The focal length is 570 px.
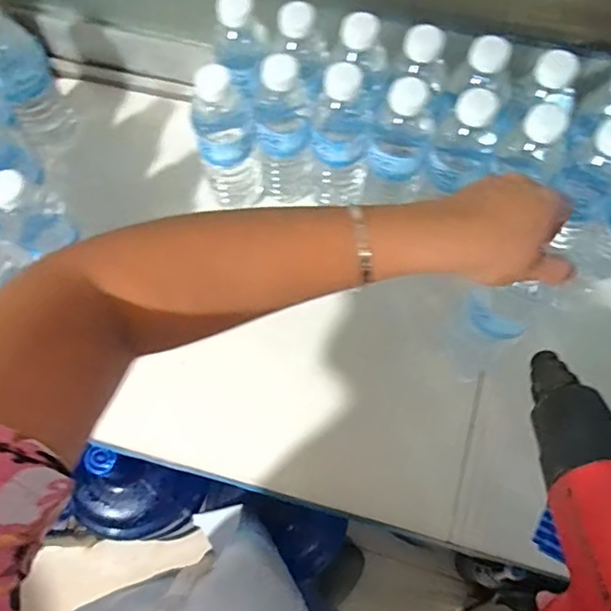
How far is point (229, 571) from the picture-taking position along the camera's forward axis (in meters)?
0.38

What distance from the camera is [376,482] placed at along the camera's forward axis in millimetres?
556

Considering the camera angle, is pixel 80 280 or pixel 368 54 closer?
pixel 80 280

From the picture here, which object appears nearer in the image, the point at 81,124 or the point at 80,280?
the point at 80,280

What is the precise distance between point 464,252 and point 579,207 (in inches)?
9.04

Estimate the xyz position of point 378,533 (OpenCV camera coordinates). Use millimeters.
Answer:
(166, 528, 1255)

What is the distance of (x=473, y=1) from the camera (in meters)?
0.58

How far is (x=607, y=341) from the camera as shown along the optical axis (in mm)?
605

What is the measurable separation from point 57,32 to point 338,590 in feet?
3.83

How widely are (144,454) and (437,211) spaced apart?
0.38 m

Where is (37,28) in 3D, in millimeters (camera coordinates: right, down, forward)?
(-314, -316, 697)

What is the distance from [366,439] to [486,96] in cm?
33.2

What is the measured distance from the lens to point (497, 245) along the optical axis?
1.221 feet

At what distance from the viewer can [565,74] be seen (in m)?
0.52

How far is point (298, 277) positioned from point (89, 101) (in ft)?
1.71

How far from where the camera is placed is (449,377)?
59.1cm

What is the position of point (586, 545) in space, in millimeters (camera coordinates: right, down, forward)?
(167, 145, 332)

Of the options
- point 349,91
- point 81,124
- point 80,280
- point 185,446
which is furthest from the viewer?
point 81,124

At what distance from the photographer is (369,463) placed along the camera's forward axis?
0.57 metres

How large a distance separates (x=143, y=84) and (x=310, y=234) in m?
0.47

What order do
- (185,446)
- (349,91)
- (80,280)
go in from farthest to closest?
(185,446)
(349,91)
(80,280)

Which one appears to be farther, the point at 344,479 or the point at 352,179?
the point at 352,179

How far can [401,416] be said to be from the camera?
1.931ft
